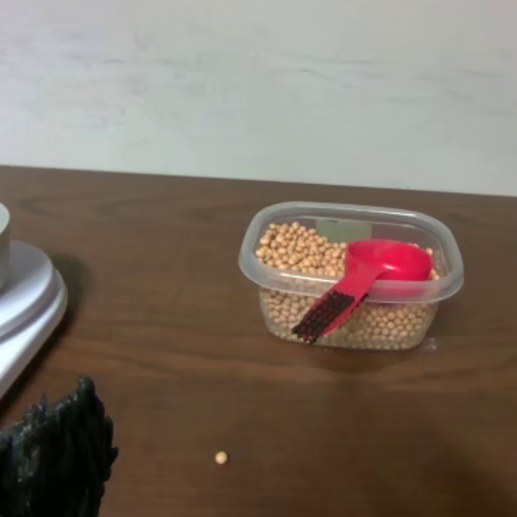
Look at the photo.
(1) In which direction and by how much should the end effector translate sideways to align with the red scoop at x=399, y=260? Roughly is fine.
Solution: 2in to the right, approximately.
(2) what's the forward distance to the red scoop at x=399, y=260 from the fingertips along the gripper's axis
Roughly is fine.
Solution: 9in forward.
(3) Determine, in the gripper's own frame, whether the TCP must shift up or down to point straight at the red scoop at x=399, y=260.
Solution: The gripper should go down.
